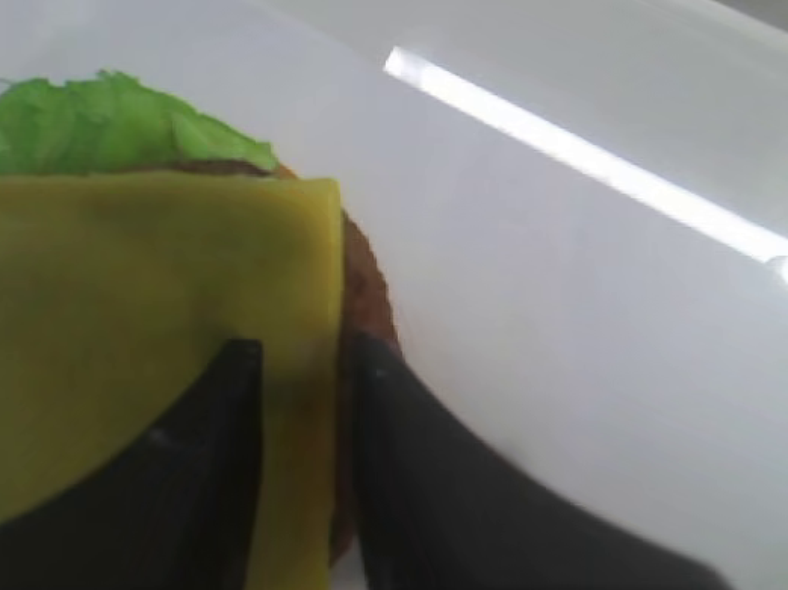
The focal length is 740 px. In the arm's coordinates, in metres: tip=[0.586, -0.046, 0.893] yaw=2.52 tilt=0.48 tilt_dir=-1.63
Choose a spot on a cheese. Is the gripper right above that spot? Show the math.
Cheese: pixel (80, 297)
Where the gripper would land: (317, 437)
Gap right in the picture ≈ -0.046 m
Gap up in the picture ≈ 0.023 m
Picture right, in the arm's axes = (cos(yaw), sin(yaw)) = (cos(2.52), sin(2.52)) = (-0.813, 0.582)
Picture up, in the arm's axes = (-sin(yaw), cos(yaw)) = (-0.582, -0.813)
Move = gap right × picture right + gap up × picture up = -0.046 × (-0.813, 0.582) + 0.023 × (-0.582, -0.813) = (0.024, -0.045) m
New position = tip + move = (0.586, -0.046) + (0.024, -0.045) = (0.610, -0.091) m
Distance to move = √(0.024² + (-0.045)²) = 0.051 m
Lined up (within 0.02 m)? 0.051 ≥ 0.02, so no
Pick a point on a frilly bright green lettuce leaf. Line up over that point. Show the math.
Frilly bright green lettuce leaf: pixel (108, 123)
Where the gripper would land: (317, 437)
Gap right in the picture ≈ -0.053 m
Gap up in the picture ≈ 0.060 m
Picture right, in the arm's axes = (cos(yaw), sin(yaw)) = (cos(2.52), sin(2.52)) = (-0.813, 0.582)
Picture up, in the arm's axes = (-sin(yaw), cos(yaw)) = (-0.582, -0.813)
Move = gap right × picture right + gap up × picture up = -0.053 × (-0.813, 0.582) + 0.060 × (-0.582, -0.813) = (0.008, -0.080) m
New position = tip + move = (0.586, -0.046) + (0.008, -0.080) = (0.594, -0.126) m
Distance to move = √(0.008² + (-0.080)²) = 0.080 m
Lined up before moving (within 0.02 m)? 0.080 ≥ 0.02, so no
